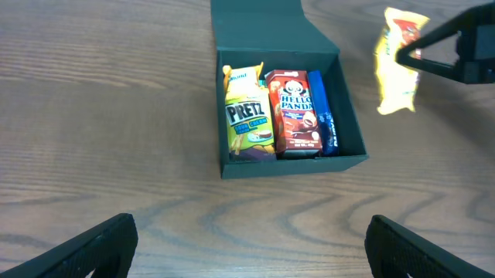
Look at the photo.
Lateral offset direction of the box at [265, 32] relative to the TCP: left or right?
My answer: right.
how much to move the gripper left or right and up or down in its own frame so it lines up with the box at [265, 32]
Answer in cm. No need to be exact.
Move the gripper 3 centimeters right and 5 centimeters up.
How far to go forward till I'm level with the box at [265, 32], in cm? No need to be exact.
That'd be 41 centimeters.
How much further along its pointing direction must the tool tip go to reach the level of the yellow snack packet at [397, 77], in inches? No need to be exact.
9 inches in the pointing direction.
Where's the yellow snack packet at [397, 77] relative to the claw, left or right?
Right, judging by the image.
